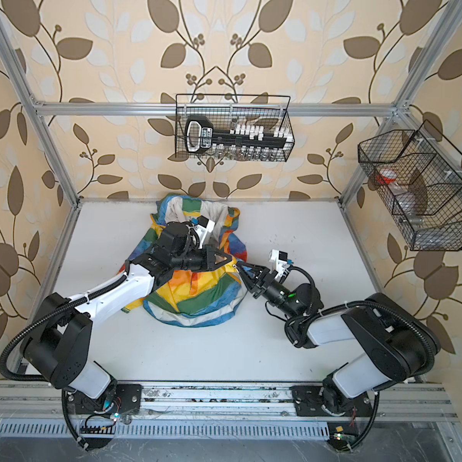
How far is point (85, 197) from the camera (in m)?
1.265
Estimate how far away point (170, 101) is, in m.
0.917
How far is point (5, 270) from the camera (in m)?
0.830
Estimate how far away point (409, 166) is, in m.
0.855
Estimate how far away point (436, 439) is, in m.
0.707
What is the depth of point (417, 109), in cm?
86.7
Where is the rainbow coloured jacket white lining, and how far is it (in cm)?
(213, 297), 91.8 cm
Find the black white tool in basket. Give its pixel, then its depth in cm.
(200, 134), 84.4 cm
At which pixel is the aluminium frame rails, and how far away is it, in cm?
(412, 421), 76.1 cm
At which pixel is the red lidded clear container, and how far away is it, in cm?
(387, 176), 81.7 cm
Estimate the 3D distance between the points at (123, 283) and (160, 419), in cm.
42.9
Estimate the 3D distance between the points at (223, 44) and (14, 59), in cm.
60.4
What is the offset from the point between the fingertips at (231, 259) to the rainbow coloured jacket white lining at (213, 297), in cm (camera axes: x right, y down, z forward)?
-3.9, 13.8, 13.6
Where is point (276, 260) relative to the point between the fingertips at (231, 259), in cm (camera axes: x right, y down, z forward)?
12.4, 0.4, 0.8
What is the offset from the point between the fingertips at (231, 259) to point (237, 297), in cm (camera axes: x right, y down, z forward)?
3.3, 13.3, 11.4
